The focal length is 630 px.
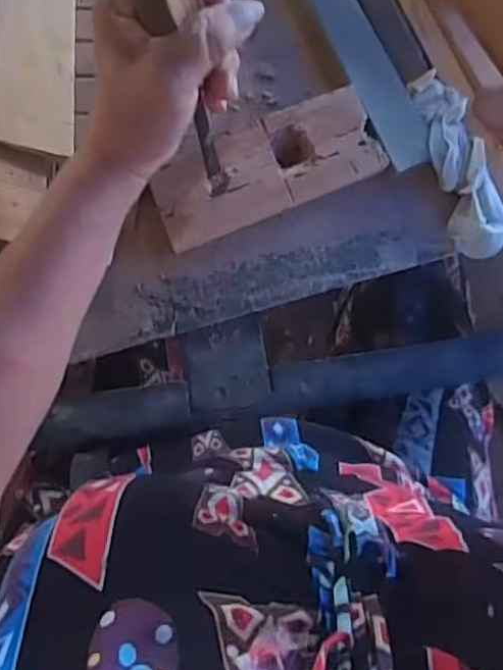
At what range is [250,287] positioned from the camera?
1.472 feet

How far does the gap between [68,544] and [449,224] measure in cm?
35.3

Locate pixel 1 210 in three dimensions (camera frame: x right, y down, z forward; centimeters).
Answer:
(-15.3, -7.8, 37.0)

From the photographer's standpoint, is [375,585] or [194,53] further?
[194,53]

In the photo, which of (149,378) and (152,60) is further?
(149,378)

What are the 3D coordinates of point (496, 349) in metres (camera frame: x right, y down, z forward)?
(0.177, 0.006, 0.477)

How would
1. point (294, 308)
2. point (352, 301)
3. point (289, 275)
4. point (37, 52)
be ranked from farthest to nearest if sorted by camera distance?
point (294, 308)
point (352, 301)
point (289, 275)
point (37, 52)

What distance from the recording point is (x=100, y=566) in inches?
8.82

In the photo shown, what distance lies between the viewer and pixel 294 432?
440 millimetres

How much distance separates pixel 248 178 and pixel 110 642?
1.024 ft

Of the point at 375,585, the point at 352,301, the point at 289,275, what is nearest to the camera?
the point at 375,585

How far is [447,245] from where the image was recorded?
46.6 cm

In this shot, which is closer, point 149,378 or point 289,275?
point 289,275

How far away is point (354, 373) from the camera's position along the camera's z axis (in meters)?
0.468

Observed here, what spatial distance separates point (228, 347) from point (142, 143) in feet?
0.632

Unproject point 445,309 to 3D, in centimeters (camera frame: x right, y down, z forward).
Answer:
(16.6, -2.7, 55.9)

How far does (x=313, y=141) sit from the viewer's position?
43.6cm

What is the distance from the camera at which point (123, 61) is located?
0.916 feet

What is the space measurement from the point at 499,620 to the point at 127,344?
287 millimetres

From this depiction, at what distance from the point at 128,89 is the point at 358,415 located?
356mm

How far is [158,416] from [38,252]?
17.8 centimetres

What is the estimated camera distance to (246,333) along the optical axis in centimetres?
45.8

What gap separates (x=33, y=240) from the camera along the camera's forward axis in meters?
0.308
